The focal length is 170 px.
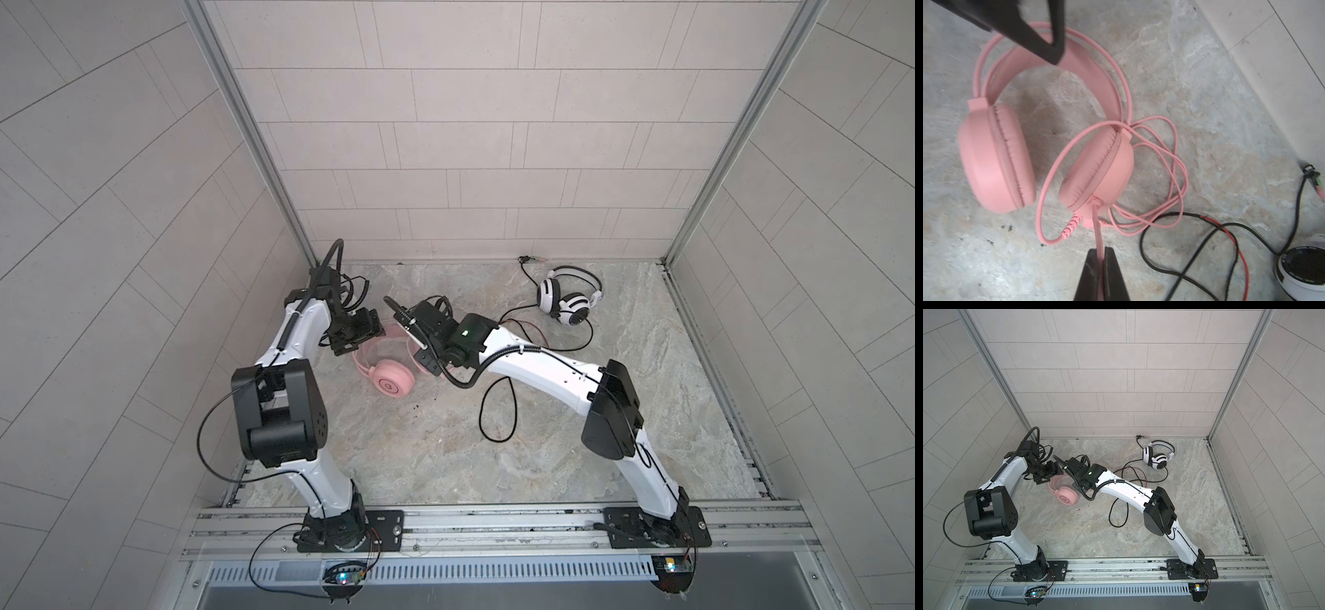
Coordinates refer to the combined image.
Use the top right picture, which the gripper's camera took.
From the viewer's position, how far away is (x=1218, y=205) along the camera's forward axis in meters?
0.32

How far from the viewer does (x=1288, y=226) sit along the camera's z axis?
37.6 cm

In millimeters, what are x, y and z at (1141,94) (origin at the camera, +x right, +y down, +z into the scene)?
(26, -88, 303)

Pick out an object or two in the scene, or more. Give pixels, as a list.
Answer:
- black cable [1141,245]
- headband [1090,70]
- red wire [1242,256]
- pink cable [1071,227]

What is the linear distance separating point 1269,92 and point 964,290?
0.61 metres

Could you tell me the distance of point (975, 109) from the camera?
0.459 feet

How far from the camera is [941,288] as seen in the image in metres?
0.16

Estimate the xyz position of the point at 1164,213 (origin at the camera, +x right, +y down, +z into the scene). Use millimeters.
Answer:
(63, 97, 280)

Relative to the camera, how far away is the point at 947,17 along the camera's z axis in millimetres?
211

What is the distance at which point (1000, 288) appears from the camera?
0.18m

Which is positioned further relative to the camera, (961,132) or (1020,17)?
(961,132)

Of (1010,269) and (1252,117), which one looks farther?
(1252,117)

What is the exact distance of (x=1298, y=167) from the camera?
1.371 ft

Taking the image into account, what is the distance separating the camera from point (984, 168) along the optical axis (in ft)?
0.40

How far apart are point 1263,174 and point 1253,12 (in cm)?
28.6

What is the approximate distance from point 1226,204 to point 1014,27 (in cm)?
37.4

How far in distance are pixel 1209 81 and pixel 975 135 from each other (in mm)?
387

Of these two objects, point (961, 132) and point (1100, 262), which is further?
point (961, 132)
